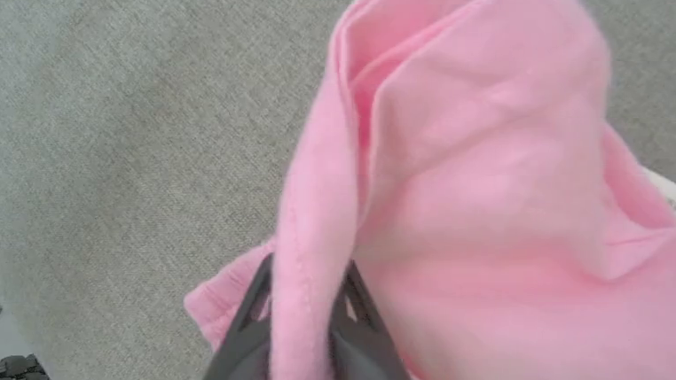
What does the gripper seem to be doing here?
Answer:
It seems to be handling a piece of pink cloth, perhaps to lift or fold it.
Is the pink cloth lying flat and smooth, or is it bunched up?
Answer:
Bunched up, with loose folds
Find the real distance, not the image one, between point (x=627, y=258) and the spot at (x=675, y=197). Measure in inches. No need to be exact. Don't use digits.
Answer:
one inch
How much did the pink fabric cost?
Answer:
I can't tell the price of the fabric from a photo.
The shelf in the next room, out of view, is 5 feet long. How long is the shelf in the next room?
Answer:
5 feet
How far does the spot at (x=675, y=197) lie from the point of view of this shot? Measure in inches. No need to be exact. Don't use digits.
Answer:
five inches
Point (x=543, y=300) and point (x=96, y=377): which of them is farther from the lens?
Answer:
point (x=96, y=377)
How far is point (x=265, y=225) away from point (x=378, y=230)? Measure in inches. No need to be exact. Don't use digits.
Answer:
two inches
